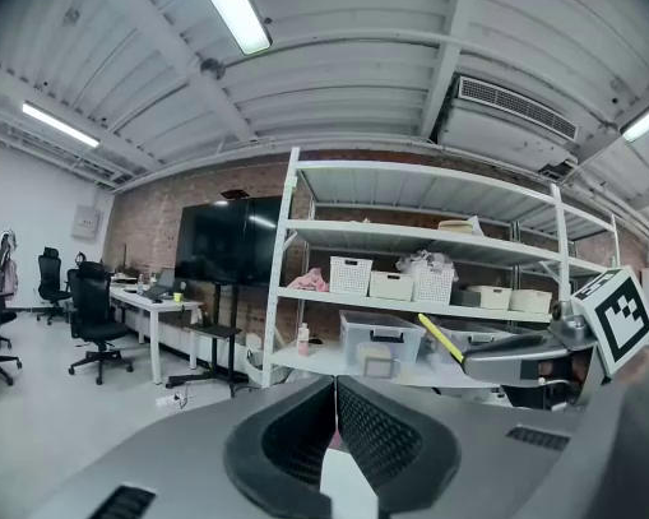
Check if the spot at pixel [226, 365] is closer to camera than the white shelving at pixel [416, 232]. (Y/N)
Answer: N
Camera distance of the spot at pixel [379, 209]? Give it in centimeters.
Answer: Roughly 175.3 centimeters from the viewpoint.
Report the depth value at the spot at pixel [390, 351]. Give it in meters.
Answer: Maybe 0.865 meters.
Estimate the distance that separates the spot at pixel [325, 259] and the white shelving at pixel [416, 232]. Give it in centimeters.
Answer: Around 90.6 centimeters.
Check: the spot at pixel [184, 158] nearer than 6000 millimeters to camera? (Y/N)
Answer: Y
